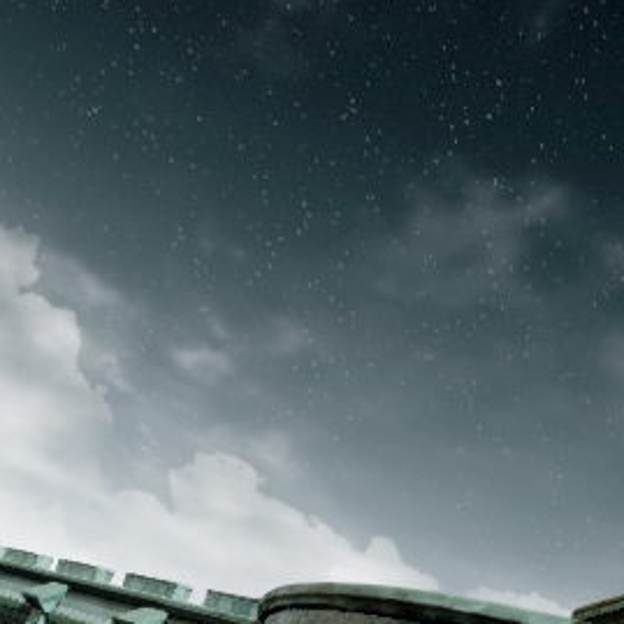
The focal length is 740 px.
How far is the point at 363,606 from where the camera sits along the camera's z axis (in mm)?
7538

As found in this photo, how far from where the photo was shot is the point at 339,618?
25.6 feet

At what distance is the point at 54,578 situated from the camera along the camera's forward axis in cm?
1596

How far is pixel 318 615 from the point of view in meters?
8.11

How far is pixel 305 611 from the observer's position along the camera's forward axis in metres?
8.40
